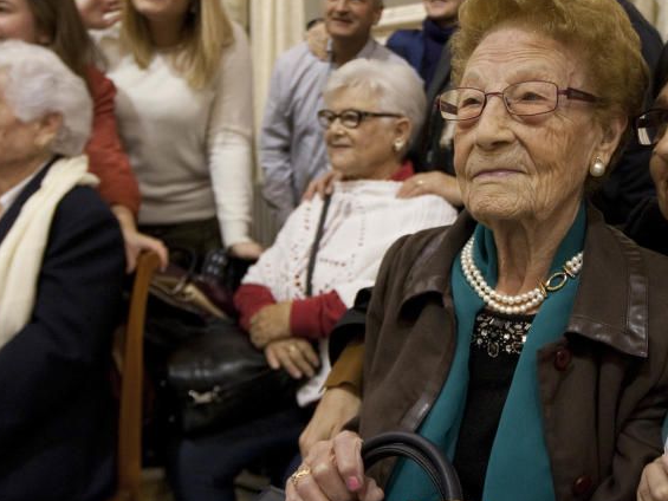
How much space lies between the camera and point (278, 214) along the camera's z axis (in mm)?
3745

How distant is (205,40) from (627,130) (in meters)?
1.89

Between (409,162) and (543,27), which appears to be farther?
(409,162)

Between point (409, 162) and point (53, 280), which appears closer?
point (53, 280)

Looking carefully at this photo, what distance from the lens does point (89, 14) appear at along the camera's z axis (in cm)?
329

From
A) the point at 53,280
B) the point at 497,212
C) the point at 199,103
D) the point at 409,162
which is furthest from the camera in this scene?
the point at 199,103

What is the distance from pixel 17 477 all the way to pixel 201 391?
47cm

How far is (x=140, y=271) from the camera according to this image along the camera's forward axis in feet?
7.47

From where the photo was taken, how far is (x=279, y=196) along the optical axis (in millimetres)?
3574

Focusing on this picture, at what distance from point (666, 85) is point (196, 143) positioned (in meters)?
1.99

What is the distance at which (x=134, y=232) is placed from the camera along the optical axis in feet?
8.67

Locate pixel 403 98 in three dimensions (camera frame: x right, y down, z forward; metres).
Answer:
(0.19, -0.41, 2.41)

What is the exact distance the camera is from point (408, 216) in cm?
226

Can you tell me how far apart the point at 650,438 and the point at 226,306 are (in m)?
1.57

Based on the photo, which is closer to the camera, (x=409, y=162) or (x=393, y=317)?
(x=393, y=317)

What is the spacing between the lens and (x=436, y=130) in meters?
2.52

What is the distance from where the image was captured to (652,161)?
1380 millimetres

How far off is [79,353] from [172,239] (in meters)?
1.10

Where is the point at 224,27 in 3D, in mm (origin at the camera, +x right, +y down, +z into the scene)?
(-373, -763, 3096)

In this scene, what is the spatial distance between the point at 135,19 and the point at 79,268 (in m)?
1.23

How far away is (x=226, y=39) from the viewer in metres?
3.11

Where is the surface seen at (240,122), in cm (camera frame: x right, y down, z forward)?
(-32, -44, 312)

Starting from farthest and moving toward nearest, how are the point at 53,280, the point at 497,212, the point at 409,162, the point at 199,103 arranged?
the point at 199,103, the point at 409,162, the point at 53,280, the point at 497,212
